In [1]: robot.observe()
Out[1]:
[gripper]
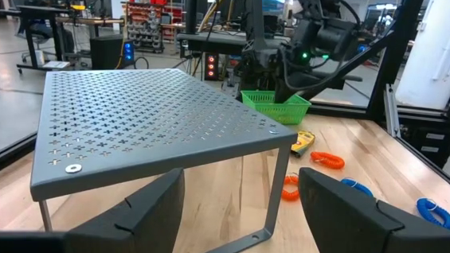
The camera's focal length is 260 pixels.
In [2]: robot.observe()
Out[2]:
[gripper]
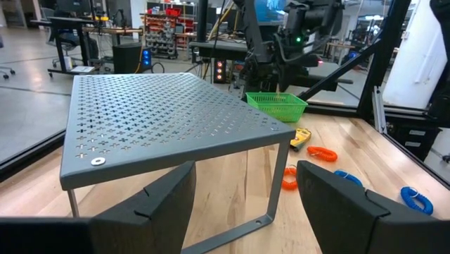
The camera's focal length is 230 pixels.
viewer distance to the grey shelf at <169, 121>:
23.3 centimetres.
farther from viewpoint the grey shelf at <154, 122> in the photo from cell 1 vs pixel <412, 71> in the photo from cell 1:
Pixel <412, 71> in the photo from cell 1.
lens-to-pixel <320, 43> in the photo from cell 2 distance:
52.4 centimetres.
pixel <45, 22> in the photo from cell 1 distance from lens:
343.6 centimetres.
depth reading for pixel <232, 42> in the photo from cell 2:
118.4 centimetres.
